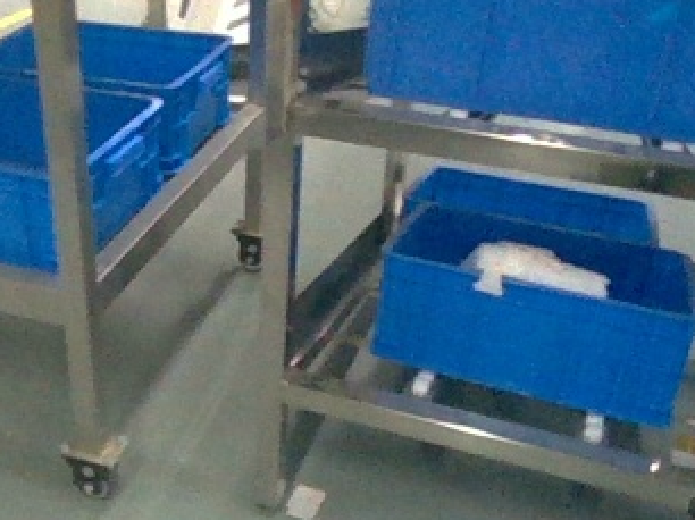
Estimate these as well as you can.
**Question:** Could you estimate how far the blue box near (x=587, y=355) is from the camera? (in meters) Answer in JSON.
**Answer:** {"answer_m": 1.2}

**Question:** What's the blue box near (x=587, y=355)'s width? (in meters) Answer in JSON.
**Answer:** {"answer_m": 0.4}

